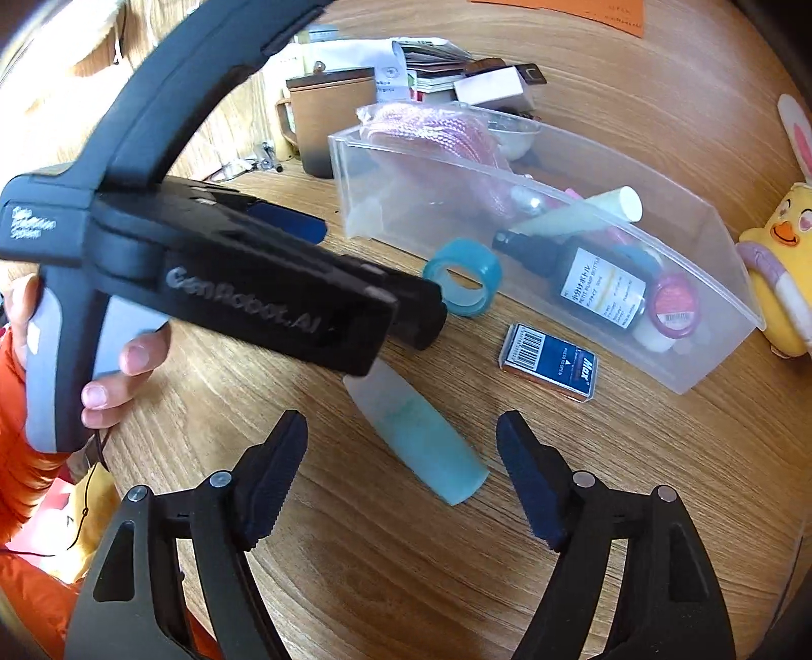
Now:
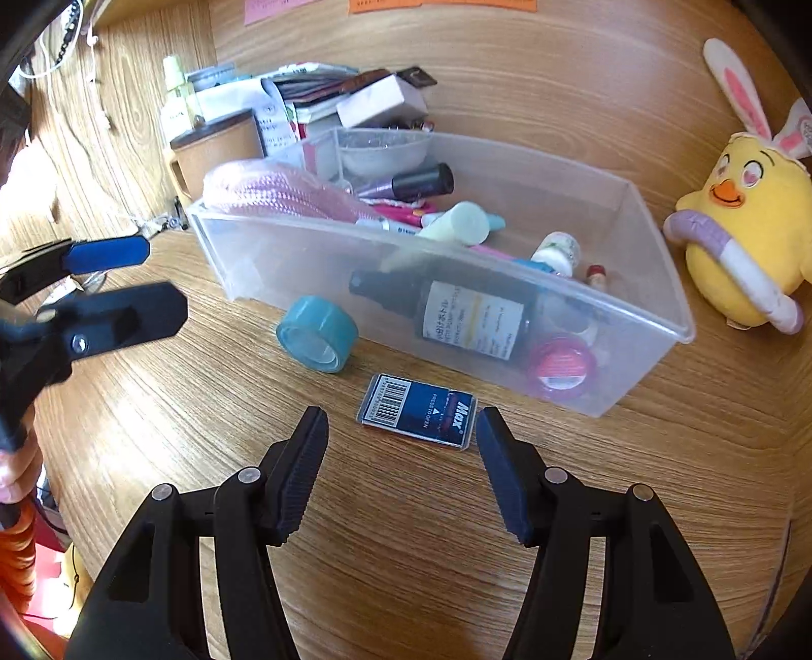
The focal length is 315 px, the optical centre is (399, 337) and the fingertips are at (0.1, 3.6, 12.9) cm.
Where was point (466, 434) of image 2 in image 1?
[592, 386]
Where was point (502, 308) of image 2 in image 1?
[630, 282]
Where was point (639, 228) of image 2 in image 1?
[720, 246]
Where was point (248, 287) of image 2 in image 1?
[370, 227]
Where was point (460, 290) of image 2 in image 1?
[599, 260]
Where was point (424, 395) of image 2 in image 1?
[557, 348]
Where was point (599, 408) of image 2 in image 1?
[681, 387]
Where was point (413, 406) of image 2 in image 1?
[549, 355]
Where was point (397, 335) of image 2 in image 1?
[528, 293]
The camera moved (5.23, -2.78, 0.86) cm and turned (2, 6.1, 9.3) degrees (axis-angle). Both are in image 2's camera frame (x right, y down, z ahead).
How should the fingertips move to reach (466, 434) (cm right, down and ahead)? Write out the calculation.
Same point in image 1: (592, 386)
Lens distortion: too large to triangulate
Depth ≈ 13.0 cm
Right of the camera ≈ 2.9 cm
Down from the camera ≈ 4.2 cm
From the fingertips = (right, down, depth) - fingertips = (2.9, 4.2, 13.0) - (0.1, 3.6, 12.9) = (2.8, 0.6, 0.1) cm
Is that point where the fingertips would close? maybe
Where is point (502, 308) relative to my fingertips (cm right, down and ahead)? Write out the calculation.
Same point in image 1: (630, 282)
Lens distortion: too large to triangulate
Depth ≈ 11.1 cm
Right of the camera ≈ 3.8 cm
Down from the camera ≈ -1.1 cm
From the fingertips = (right, down, depth) - fingertips = (3.8, -1.1, 11.1) - (0.1, 3.6, 12.9) = (3.7, -4.7, -1.8) cm
Is that point where the fingertips would close? no
